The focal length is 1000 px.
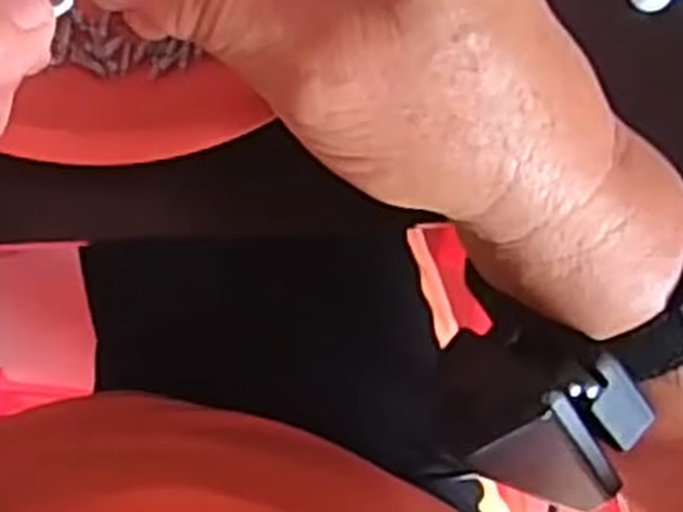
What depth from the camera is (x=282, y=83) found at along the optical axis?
8.08 inches

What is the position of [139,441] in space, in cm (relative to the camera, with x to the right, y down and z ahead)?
(-7.4, 6.8, 35.7)

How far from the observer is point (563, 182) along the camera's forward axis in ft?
0.741

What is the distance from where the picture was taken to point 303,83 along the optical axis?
0.204 metres

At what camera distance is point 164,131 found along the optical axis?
280 millimetres

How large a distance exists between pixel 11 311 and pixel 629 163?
33.63 inches

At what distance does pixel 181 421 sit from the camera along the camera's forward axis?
1.230 feet

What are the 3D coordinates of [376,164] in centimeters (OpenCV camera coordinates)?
(0.7, -1.9, 21.7)

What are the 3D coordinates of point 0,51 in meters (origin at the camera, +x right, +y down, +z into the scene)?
(-0.067, -0.040, 0.192)

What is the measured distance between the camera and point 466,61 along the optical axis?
0.673 ft

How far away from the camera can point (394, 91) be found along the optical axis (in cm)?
20.5

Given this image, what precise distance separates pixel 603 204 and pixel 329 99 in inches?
2.78

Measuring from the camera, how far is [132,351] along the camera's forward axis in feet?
1.468

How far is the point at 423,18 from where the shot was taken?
20.0cm
